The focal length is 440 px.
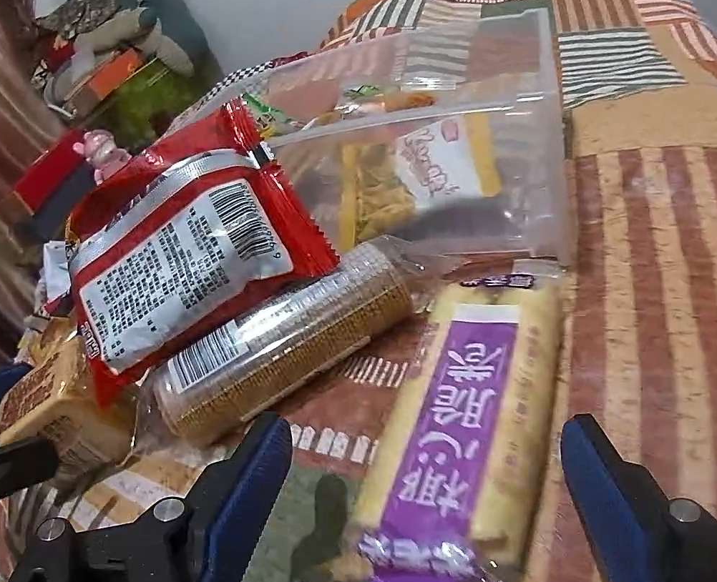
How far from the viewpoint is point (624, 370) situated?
0.402ft

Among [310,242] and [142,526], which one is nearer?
[142,526]

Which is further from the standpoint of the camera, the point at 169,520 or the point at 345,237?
the point at 345,237

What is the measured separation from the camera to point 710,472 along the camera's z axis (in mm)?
88

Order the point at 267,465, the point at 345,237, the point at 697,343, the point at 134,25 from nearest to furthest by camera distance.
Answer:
1. the point at 267,465
2. the point at 697,343
3. the point at 345,237
4. the point at 134,25

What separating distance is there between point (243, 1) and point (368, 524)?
71.94 inches

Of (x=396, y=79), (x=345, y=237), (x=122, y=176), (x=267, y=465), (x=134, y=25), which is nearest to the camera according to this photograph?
(x=267, y=465)

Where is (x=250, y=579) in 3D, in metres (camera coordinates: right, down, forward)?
(-0.037, 0.088, 0.113)

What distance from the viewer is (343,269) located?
161 millimetres

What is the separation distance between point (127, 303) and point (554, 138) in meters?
0.162

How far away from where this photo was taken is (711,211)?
0.496 ft

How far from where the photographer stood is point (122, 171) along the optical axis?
0.508 ft

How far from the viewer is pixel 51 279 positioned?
0.687 m

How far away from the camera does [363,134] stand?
16.1 cm

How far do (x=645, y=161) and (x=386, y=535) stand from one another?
0.204m

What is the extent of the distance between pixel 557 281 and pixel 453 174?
61 mm

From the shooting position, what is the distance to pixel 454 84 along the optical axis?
27.0cm

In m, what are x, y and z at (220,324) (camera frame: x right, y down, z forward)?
(-0.050, 0.012, 0.156)

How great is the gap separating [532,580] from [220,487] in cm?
8.1

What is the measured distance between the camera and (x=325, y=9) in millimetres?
1395

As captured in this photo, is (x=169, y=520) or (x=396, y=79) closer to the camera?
(x=169, y=520)

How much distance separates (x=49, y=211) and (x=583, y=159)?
4.040ft

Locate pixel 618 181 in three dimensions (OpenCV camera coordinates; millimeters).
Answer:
(124, -55, 183)
